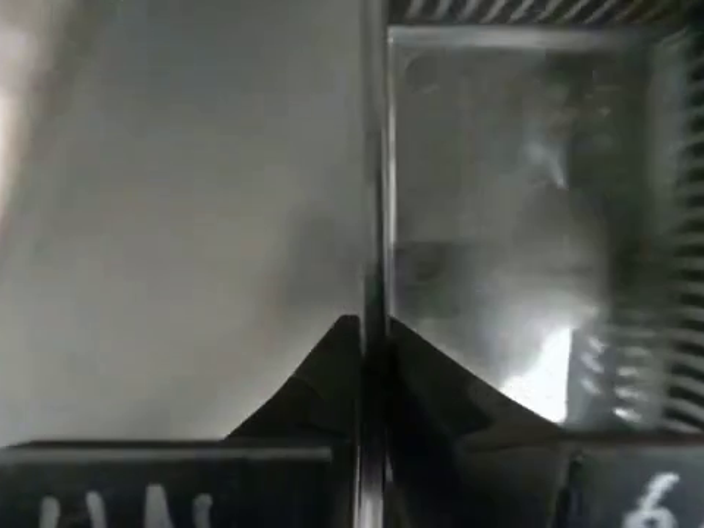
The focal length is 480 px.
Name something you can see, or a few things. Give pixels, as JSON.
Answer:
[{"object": "thin basket wall", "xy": [376, 220]}]

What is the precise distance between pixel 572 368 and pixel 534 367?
1.5cm

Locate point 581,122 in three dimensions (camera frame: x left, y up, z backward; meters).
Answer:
(-0.084, 0.052, -0.179)

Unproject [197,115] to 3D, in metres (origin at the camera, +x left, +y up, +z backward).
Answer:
(0.053, 0.051, -0.163)

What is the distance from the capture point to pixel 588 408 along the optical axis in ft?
0.578

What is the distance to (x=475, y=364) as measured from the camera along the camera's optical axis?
171 mm

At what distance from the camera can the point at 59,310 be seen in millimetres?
181

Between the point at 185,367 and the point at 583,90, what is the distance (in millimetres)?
178

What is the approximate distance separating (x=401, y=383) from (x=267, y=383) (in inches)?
3.92

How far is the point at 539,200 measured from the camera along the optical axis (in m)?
0.178

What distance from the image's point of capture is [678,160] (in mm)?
177

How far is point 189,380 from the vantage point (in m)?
0.176

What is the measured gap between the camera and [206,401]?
0.176 meters

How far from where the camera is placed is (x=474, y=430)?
0.062 metres

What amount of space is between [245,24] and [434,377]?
137mm
